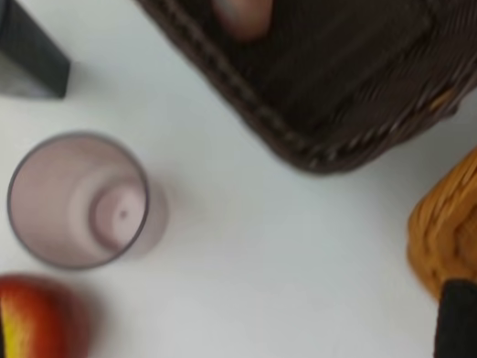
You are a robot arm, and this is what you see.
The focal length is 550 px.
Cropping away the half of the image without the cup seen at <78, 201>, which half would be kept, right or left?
Left

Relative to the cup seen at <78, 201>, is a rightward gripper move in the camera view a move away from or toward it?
Away from

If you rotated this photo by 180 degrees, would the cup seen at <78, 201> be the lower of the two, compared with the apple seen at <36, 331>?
Yes

